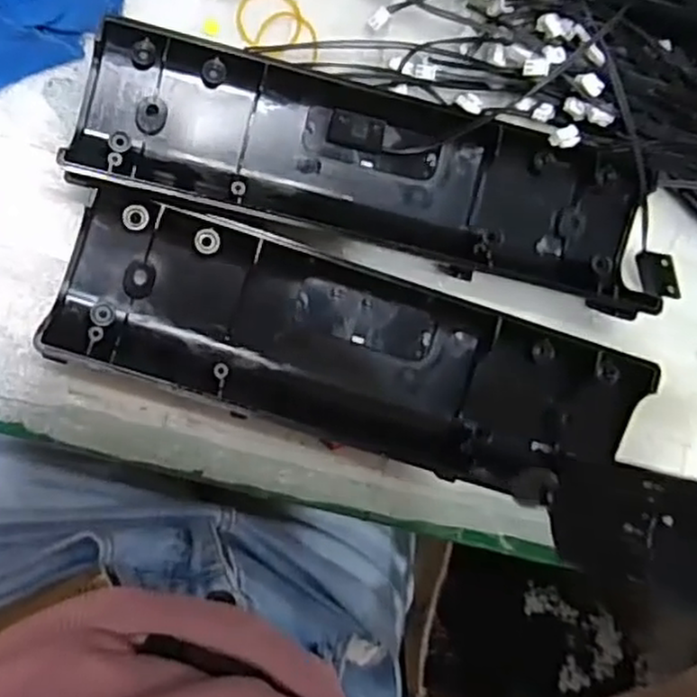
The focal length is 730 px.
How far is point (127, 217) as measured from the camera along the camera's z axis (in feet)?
0.89

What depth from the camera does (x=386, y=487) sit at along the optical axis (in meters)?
0.33

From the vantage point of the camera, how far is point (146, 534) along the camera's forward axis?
1.450 feet

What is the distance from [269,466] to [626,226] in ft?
0.63

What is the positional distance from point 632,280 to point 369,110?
142 mm

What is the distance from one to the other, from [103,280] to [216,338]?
0.05 metres

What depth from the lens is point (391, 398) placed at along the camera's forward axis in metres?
0.32

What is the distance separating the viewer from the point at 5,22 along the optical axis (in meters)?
0.25

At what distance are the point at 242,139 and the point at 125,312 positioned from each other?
87 mm

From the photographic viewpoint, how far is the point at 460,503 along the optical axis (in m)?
0.33

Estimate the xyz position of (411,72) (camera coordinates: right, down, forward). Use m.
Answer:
(0.028, -0.123, 0.314)

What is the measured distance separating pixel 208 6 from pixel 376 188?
0.11 meters

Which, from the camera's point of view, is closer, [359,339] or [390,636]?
[359,339]

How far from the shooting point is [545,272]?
1.110ft

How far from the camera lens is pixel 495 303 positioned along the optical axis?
33.5 cm

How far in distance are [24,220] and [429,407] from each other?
0.611 feet

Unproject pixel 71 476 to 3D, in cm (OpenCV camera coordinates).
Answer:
(-18.2, 8.3, 47.4)

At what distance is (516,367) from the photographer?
0.33 meters

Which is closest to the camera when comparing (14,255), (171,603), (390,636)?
(14,255)

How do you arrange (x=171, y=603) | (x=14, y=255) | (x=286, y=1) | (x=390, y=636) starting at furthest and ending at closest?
(x=390, y=636), (x=171, y=603), (x=286, y=1), (x=14, y=255)

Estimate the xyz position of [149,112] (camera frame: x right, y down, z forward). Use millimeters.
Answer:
(-82, -98, 281)

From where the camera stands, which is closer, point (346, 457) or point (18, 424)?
point (18, 424)
